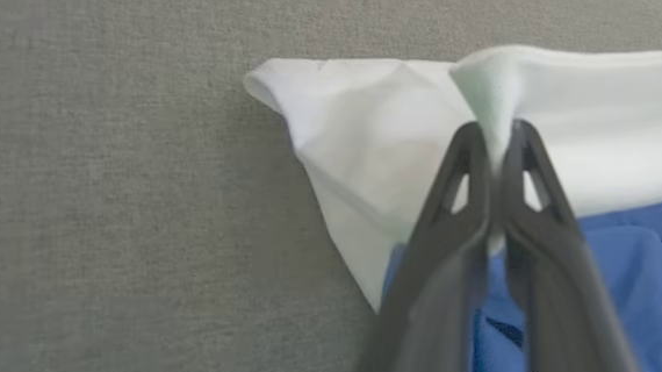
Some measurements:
Question: Is the spot at pixel column 13, row 151 in excess of 12 cm from the lens?
a: No b: Yes
Answer: b

Question: Find the distance between the spot at pixel column 137, row 269 and the camera.
a: 11 cm b: 6 cm c: 40 cm d: 21 cm
Answer: d

Question: What distance is there between the spot at pixel column 45, row 290 and the spot at pixel column 165, row 166?
a: 11 cm b: 23 cm c: 5 cm
Answer: c

Question: Depth reading at the spot at pixel column 165, row 166?
a: 10 cm b: 23 cm c: 15 cm
Answer: b

Question: Depth estimate for the spot at pixel column 344, row 36, please.
a: 18 cm b: 12 cm c: 27 cm
Answer: c

Question: What's the z-distance of the spot at pixel column 333, row 315 from the camera?
a: 23 cm b: 13 cm
Answer: a

Question: I want the one farther from the camera, the spot at pixel column 45, row 290 or the spot at pixel column 179, row 9.
a: the spot at pixel column 45, row 290 b: the spot at pixel column 179, row 9
Answer: b

Question: How far is the spot at pixel column 137, row 269 from the spot at pixel column 344, row 36?
a: 6 cm b: 13 cm c: 58 cm d: 27 cm
Answer: b

